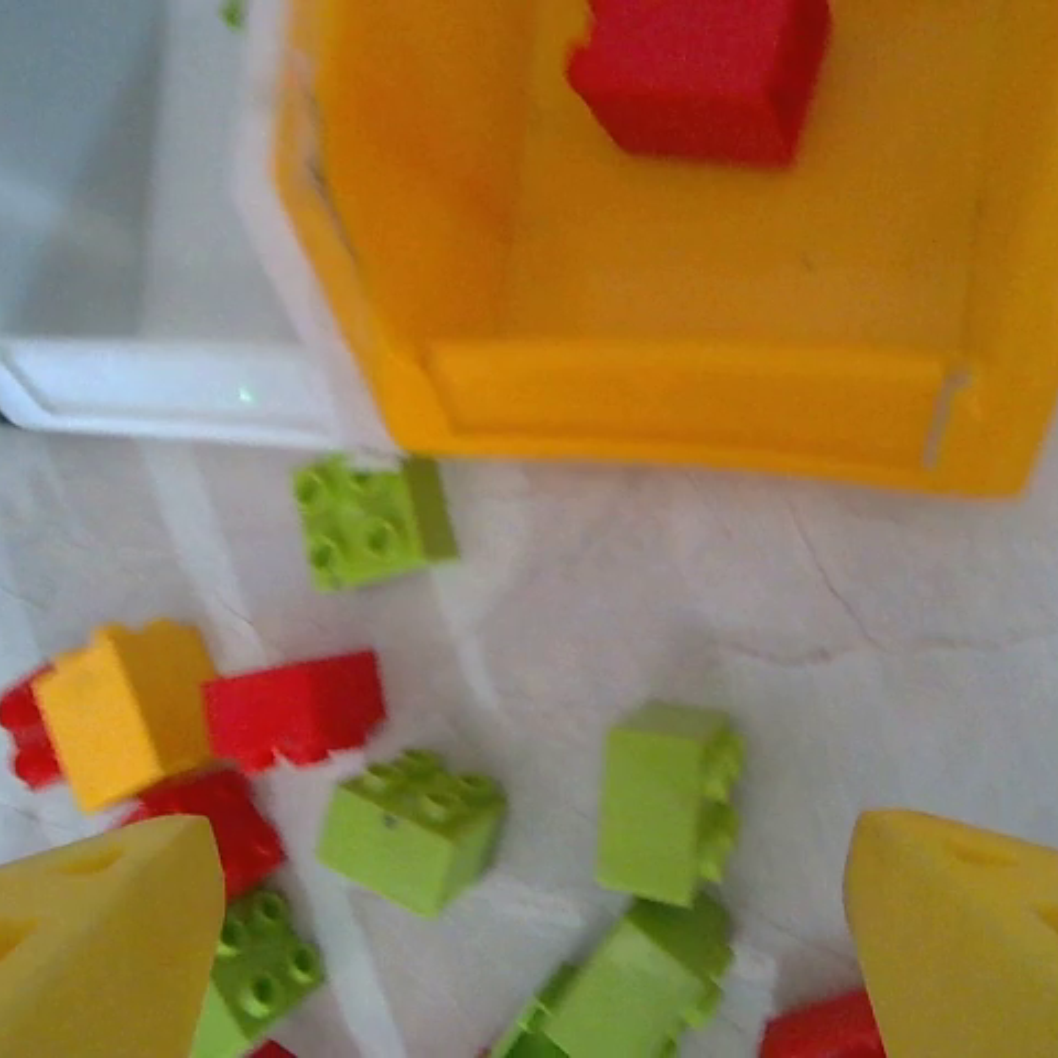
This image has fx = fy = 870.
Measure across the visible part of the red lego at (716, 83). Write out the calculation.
Real span ~ 5.0 cm
Edges: (569, 83), (814, 83)
Apparent span = 814 - 569 = 245 px
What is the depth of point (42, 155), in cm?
22.2
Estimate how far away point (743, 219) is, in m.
0.186
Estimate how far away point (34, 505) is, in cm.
27.6
